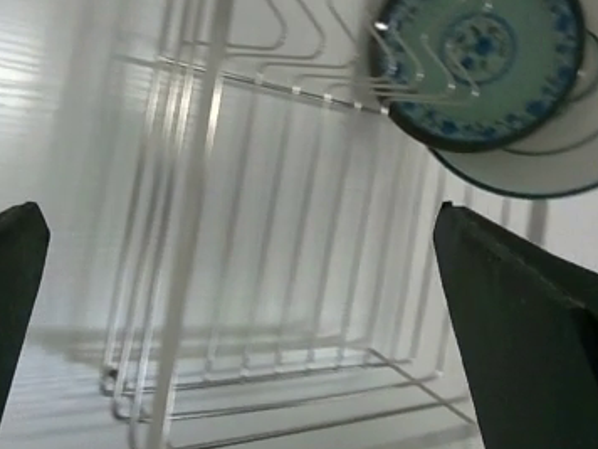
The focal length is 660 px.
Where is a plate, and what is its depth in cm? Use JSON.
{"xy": [479, 32], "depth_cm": 46.5}
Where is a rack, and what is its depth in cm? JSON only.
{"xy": [278, 320], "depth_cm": 47.1}
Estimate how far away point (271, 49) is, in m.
0.448
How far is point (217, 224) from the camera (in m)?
0.432
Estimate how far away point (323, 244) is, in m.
0.493
